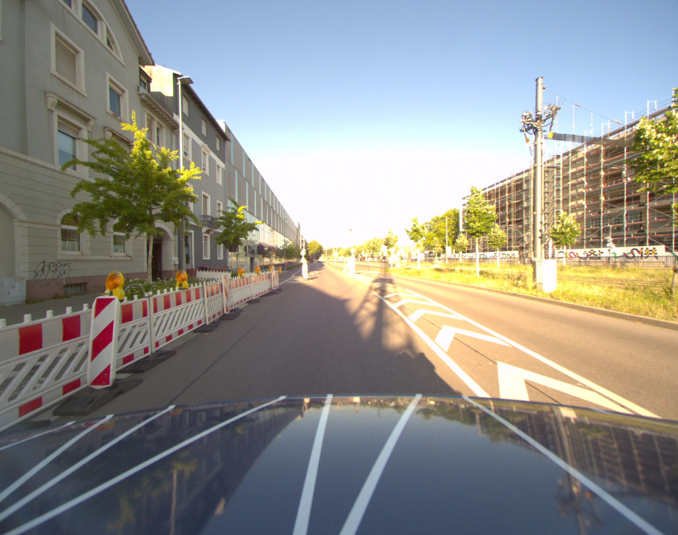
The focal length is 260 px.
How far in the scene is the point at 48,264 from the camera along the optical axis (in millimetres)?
9616

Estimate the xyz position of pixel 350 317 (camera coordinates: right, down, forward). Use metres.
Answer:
(0.31, 1.43, 7.62)

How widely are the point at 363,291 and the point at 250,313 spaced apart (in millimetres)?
6613

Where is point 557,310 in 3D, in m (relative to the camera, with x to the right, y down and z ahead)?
(6.37, 1.26, 7.95)

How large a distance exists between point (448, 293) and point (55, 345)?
12.2 metres

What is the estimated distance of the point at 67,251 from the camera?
10587 mm

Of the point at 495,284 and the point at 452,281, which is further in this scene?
the point at 452,281

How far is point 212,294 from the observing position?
261 inches

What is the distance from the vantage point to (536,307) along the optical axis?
8.43 metres

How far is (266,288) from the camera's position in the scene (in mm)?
12319

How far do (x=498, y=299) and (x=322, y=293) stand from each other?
767 centimetres

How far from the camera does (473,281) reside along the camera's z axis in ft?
50.5

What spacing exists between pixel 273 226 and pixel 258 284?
50439 mm

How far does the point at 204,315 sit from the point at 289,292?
7.89 m

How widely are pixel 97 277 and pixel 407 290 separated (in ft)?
49.0

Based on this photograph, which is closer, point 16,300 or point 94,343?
point 94,343

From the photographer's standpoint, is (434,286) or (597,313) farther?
(434,286)

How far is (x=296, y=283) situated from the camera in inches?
799

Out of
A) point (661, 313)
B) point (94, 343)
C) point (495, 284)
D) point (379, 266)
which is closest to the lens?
point (94, 343)

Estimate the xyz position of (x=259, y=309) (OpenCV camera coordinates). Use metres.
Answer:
(-2.87, 1.50, 9.42)

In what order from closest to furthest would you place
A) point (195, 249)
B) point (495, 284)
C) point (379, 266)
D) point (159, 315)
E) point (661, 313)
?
point (159, 315), point (661, 313), point (495, 284), point (195, 249), point (379, 266)

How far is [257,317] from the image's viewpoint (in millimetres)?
8025

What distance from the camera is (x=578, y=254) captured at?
146 ft
